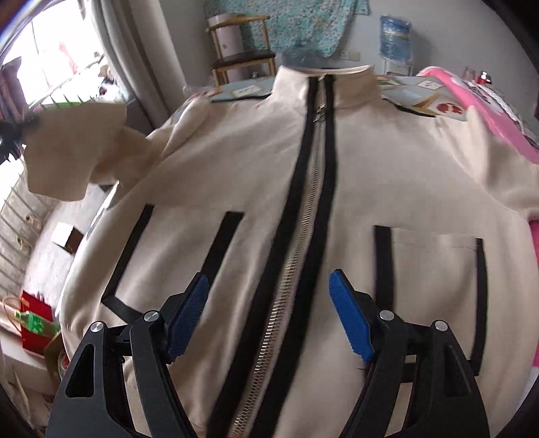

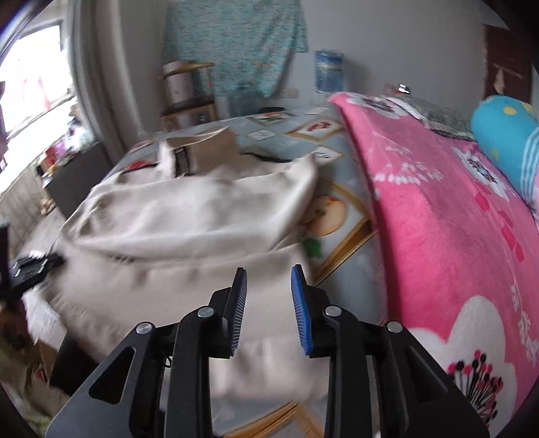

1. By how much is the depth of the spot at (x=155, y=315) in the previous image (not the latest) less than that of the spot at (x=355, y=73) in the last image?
52.4 inches
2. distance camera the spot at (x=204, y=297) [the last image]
7.3 inches
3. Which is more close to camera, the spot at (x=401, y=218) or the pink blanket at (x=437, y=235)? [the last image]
the pink blanket at (x=437, y=235)
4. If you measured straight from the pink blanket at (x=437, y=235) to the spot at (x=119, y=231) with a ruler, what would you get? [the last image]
17.3 inches
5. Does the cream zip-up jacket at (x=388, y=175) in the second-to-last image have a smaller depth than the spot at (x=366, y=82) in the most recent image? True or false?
true
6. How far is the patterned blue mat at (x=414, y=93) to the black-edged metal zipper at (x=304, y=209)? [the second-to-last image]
16.9 inches
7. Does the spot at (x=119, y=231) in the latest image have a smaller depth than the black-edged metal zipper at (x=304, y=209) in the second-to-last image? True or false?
false
